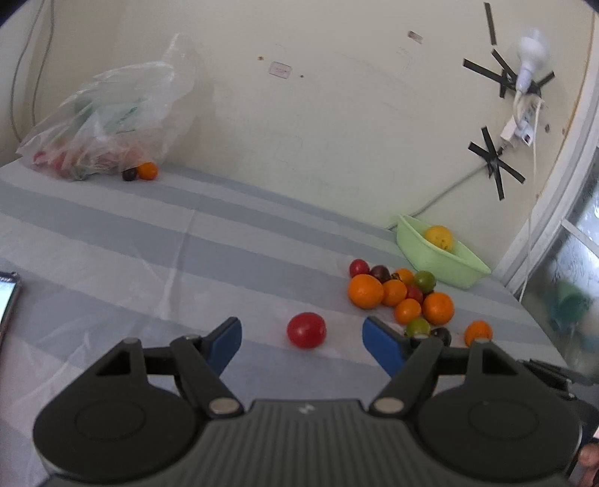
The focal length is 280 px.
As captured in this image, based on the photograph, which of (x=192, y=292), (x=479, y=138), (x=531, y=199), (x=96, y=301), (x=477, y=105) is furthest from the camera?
(x=531, y=199)

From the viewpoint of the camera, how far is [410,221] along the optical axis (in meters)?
0.54

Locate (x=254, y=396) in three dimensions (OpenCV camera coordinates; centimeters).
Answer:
(-3.4, 9.3, 16.5)

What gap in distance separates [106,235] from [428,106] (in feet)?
1.84

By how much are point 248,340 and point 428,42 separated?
22.35 inches

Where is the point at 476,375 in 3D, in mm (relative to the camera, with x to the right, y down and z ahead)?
(49, 34, 64)

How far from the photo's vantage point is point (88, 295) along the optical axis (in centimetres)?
16.6

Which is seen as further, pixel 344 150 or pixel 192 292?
pixel 344 150

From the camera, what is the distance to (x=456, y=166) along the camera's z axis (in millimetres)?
526

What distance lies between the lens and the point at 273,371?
0.614ft

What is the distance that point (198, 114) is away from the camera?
16.41 inches

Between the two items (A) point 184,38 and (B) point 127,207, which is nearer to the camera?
(B) point 127,207

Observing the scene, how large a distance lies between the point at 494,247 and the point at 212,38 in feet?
2.77

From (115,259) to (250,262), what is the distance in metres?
0.14

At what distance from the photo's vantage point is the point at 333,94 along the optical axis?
0.43m

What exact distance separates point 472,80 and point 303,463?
648 millimetres

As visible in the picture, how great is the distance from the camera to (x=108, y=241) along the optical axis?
220 millimetres

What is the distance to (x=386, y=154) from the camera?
0.50 metres

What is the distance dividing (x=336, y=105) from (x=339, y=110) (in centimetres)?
1.2

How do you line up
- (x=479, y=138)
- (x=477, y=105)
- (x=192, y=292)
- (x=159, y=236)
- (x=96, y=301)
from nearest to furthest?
1. (x=96, y=301)
2. (x=192, y=292)
3. (x=159, y=236)
4. (x=477, y=105)
5. (x=479, y=138)

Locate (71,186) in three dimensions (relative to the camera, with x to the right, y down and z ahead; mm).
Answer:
(-308, -91, 260)

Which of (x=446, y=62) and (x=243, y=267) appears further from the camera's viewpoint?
(x=446, y=62)

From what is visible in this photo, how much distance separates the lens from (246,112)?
429 mm
